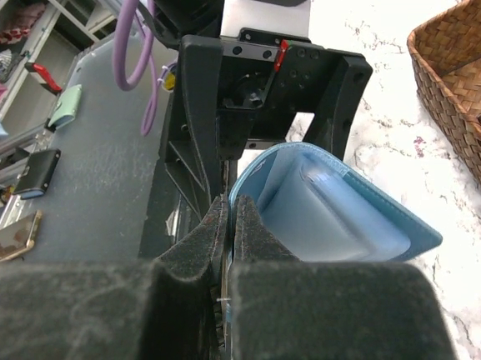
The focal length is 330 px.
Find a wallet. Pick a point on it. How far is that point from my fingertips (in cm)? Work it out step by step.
Where the fingertips would meet: pixel (237, 205), depth ≈ 14.9 cm
Wallet: pixel (35, 178), depth ≈ 66.2 cm
Forward = object depth − fingertip depth = 66.2 − 14.9 = 51.3 cm
Right of the fingertips ≈ -43.4 cm
Down from the fingertips ≈ 1.4 cm
Straight-line distance = √(forward² + right² + down²) = √(51.3² + (-43.4)² + 1.4²) = 67.2 cm
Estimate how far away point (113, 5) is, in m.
0.774
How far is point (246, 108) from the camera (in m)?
0.225
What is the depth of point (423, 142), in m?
0.312
